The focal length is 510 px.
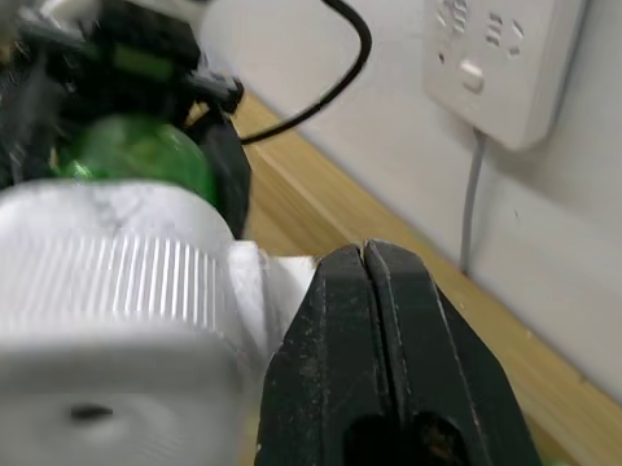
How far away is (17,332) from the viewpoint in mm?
71

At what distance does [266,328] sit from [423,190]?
40.8 centimetres

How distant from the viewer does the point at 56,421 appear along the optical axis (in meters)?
0.079

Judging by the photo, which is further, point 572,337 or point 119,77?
point 572,337

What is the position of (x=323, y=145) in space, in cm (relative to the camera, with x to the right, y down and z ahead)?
(1.5, -10.5, 60.4)

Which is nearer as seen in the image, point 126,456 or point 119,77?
point 126,456

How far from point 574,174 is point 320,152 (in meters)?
0.327

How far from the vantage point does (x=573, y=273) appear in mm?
358

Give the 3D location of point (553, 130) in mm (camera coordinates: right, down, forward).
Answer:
(151, -64, 308)

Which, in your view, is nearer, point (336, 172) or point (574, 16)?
point (574, 16)

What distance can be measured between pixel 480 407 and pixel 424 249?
41.9 cm

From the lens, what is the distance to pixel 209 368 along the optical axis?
0.078m

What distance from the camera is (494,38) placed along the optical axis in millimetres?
279

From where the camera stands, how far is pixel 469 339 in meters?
0.070

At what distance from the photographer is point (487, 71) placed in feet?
0.968

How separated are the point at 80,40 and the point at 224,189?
7.3 cm

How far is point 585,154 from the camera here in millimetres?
298

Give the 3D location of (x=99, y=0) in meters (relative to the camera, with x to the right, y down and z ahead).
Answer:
(-0.073, -0.080, 0.170)

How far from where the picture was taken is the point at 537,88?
0.893 ft

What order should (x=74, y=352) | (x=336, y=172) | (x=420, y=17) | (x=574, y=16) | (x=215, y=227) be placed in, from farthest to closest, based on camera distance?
(x=336, y=172) → (x=420, y=17) → (x=574, y=16) → (x=215, y=227) → (x=74, y=352)

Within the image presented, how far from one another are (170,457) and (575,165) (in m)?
0.299

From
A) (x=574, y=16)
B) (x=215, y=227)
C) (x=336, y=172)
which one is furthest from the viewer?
(x=336, y=172)

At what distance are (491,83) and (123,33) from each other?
217mm
